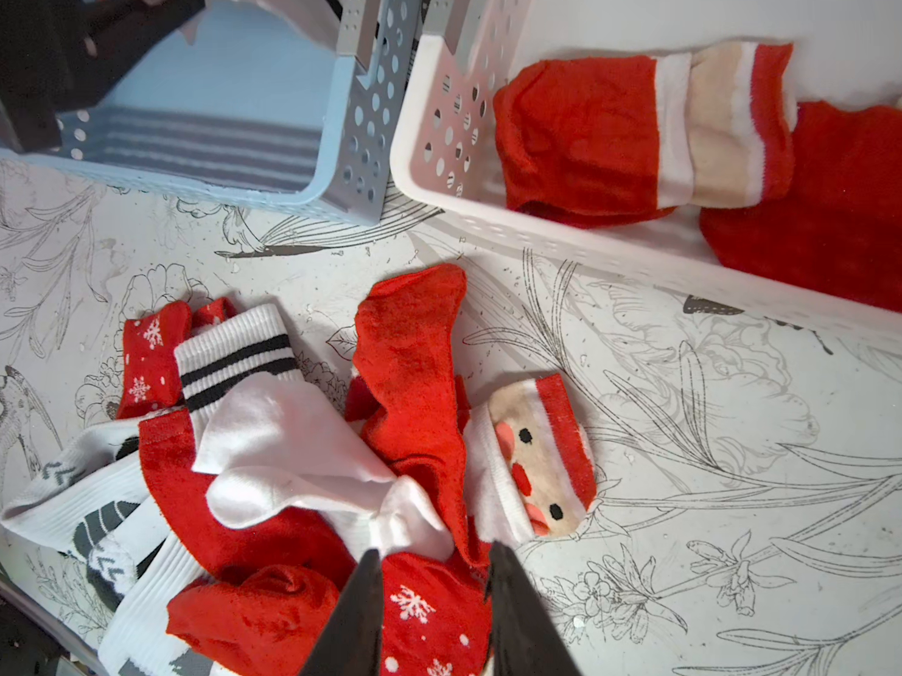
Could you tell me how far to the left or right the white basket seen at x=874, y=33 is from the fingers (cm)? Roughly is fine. Right 21 centimetres
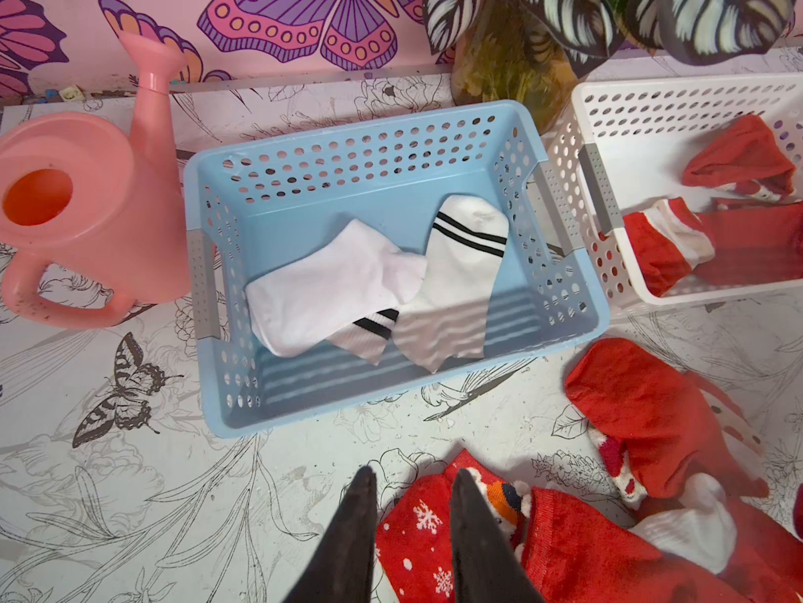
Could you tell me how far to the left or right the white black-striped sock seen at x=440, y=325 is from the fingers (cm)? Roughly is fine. Right 2 centimetres
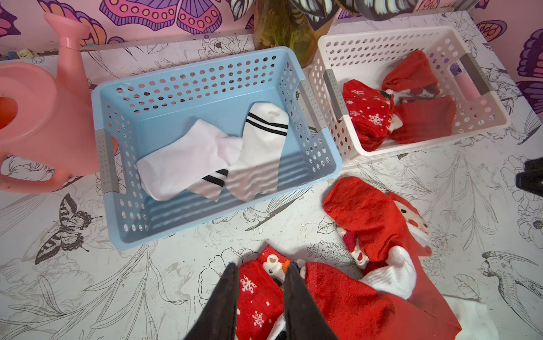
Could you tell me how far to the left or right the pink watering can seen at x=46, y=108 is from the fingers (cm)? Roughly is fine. Left 23 centimetres
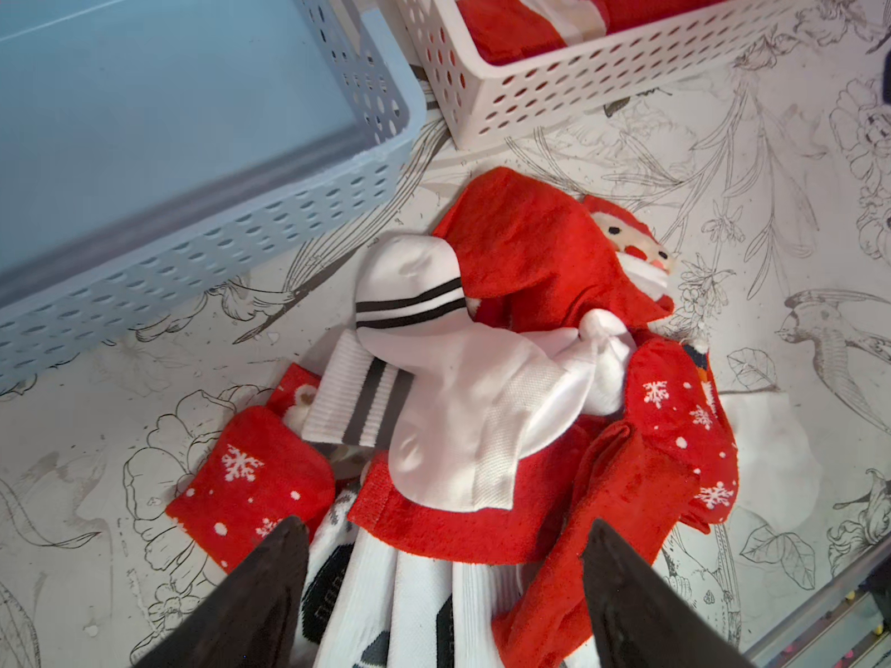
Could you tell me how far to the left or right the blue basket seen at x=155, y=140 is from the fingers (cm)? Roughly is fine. Left 19 centimetres
